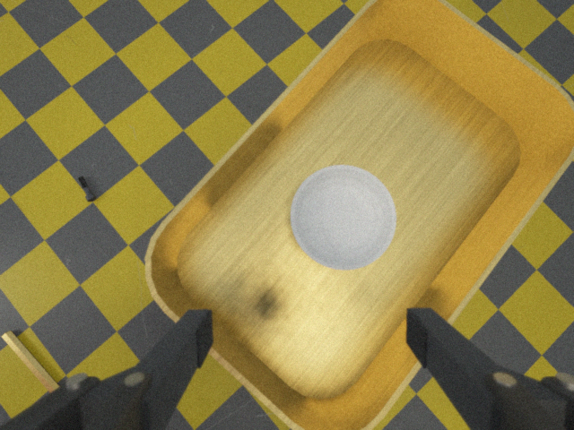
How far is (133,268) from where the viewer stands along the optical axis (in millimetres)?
225

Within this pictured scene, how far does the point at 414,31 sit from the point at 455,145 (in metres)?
0.095

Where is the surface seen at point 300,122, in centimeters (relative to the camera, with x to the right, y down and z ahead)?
(1.1, -7.4, 24.1)

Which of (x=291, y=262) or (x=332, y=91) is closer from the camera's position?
(x=291, y=262)

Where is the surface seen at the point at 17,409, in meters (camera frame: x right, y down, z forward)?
(-0.186, 0.135, 0.209)

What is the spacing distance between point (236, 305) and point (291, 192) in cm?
9.4

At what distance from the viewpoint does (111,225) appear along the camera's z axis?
0.229 m

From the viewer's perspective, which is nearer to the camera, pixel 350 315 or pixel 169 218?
pixel 169 218

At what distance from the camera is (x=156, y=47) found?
25.1 cm

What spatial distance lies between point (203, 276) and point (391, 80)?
0.216m

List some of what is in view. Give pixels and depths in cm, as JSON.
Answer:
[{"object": "tray", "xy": [442, 174], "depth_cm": 23.8}, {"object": "bolt", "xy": [86, 190], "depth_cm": 22.7}, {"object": "bowl", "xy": [343, 217], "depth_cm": 22.7}]

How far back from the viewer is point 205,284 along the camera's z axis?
22.1 cm

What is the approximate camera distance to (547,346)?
0.735 feet

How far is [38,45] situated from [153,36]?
94 mm

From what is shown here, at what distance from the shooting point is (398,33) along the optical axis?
0.246 metres

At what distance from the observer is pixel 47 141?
9.33 inches

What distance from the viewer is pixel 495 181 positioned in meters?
0.238

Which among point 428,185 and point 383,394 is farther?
point 428,185
